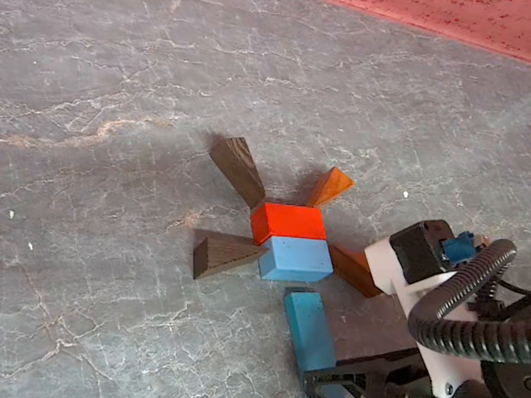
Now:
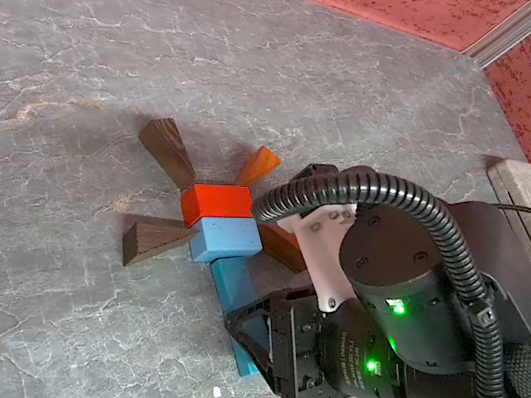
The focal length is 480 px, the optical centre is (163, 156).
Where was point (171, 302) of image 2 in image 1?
[239, 318]
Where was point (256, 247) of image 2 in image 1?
[327, 269]
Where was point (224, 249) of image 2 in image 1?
[294, 269]
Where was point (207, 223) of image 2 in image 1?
[277, 242]
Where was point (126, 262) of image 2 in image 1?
[196, 275]
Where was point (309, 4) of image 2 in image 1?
[386, 23]
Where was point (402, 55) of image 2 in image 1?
[488, 74]
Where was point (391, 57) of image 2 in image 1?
[475, 76]
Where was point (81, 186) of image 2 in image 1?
[155, 201]
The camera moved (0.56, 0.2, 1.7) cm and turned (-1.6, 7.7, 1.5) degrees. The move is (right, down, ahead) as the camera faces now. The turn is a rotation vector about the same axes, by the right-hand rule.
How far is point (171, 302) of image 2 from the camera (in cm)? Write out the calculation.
In image 1: (239, 318)
Lens distortion: small, but non-square pixels can throw off triangulation
Depth by eye ~ 39.6 cm
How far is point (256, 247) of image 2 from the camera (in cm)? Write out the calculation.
In image 1: (327, 269)
Lens distortion: small, but non-square pixels can throw off triangulation
Depth by eye ~ 42.5 cm
